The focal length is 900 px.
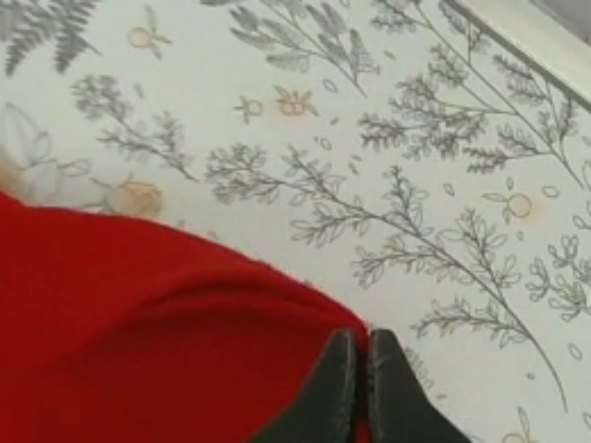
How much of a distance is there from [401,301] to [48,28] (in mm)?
170

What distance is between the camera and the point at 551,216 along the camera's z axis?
1.103ft

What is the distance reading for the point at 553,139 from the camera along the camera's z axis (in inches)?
13.53

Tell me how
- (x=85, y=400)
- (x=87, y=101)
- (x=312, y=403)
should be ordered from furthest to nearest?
(x=87, y=101) → (x=85, y=400) → (x=312, y=403)

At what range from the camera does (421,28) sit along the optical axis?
0.35 m

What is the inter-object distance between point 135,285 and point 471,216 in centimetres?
12.6

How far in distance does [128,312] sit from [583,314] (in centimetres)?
16.5

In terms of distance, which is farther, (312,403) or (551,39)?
(551,39)

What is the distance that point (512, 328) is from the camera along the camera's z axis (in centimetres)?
32.6

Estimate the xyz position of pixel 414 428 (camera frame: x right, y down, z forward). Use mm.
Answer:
(13, 23, 99)

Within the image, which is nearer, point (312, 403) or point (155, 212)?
point (312, 403)

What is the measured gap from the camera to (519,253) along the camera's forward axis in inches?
13.10

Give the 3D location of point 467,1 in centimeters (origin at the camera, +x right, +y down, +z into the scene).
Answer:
(7.0, -8.9, 35.8)

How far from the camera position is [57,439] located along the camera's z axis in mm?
308

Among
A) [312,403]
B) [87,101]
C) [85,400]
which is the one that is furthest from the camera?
[87,101]

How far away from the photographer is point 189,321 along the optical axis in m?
0.31

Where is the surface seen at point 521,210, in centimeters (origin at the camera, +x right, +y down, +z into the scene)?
(8.7, -0.4, 33.7)

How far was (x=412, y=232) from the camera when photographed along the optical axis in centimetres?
33.4

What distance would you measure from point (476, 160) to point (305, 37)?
0.269 feet

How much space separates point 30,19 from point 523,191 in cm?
20.0

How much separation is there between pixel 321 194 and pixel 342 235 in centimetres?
1.7

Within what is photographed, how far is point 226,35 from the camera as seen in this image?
1.153 ft

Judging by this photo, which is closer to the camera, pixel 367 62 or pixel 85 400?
pixel 85 400
